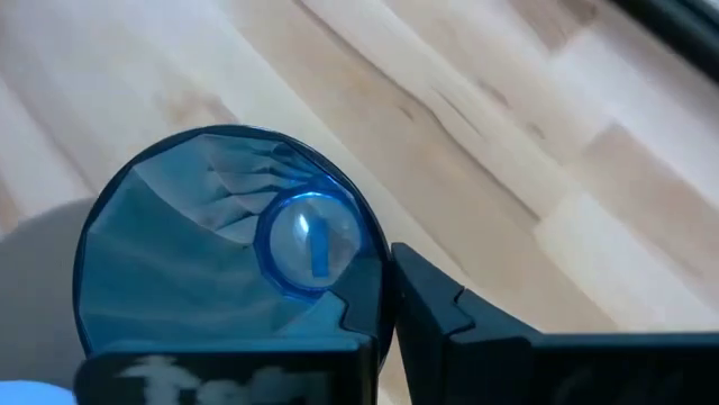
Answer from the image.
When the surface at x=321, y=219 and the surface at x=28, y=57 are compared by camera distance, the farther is the surface at x=28, y=57.
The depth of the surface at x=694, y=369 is 0.035 m.
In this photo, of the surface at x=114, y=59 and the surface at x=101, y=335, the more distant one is the surface at x=114, y=59.
